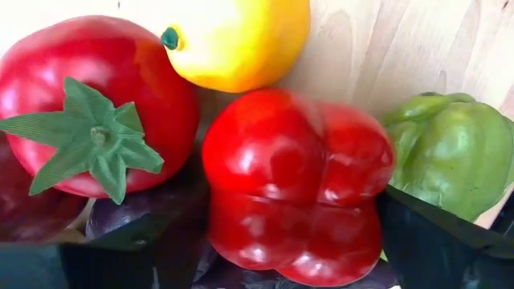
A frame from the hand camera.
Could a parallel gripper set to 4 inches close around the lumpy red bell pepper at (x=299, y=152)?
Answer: Yes.
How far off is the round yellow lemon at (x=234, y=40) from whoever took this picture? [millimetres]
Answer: Approximately 88 millimetres.
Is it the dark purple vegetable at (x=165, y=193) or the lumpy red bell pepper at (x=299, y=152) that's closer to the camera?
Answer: The lumpy red bell pepper.
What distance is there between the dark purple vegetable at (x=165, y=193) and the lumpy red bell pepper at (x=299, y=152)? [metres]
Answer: Approximately 0.072 metres.
